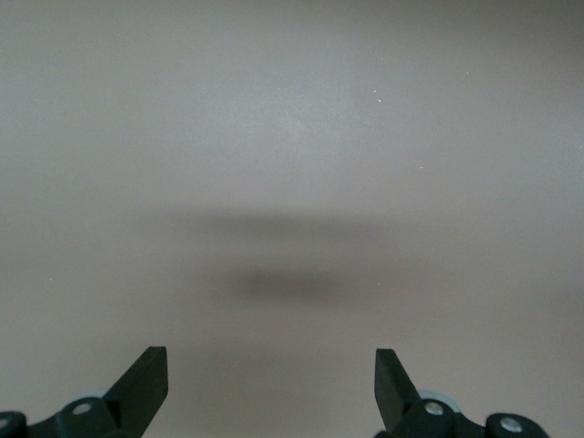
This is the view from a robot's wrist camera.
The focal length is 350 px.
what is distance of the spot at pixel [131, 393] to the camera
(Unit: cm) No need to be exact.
Looks like 11 centimeters.

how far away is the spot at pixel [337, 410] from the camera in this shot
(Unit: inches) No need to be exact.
Maybe 20 inches.

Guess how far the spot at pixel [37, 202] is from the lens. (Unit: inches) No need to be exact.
Estimated at 18 inches.

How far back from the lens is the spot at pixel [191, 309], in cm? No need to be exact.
The depth is 47 centimeters.

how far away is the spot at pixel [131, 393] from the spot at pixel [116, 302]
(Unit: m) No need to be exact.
They're about 0.41 meters apart.

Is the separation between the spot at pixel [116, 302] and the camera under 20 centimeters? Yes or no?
no

